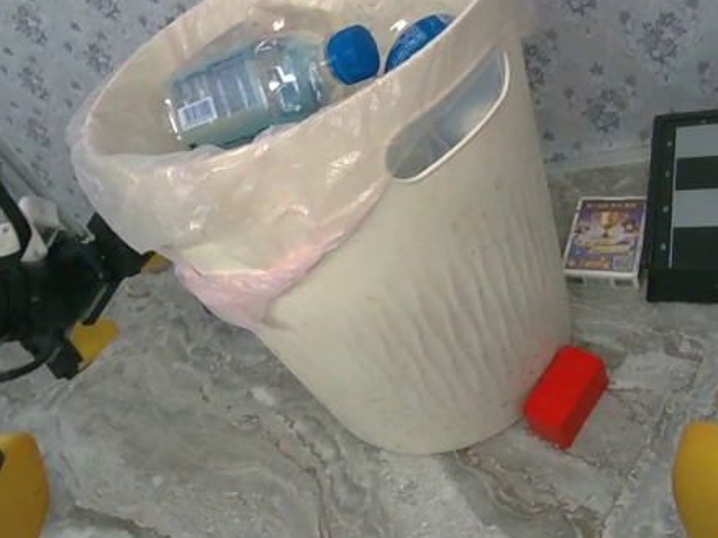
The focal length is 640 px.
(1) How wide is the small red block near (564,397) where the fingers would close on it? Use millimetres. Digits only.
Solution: 39
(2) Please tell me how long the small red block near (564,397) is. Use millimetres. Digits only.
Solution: 65
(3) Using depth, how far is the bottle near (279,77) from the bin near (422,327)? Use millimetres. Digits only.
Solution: 171
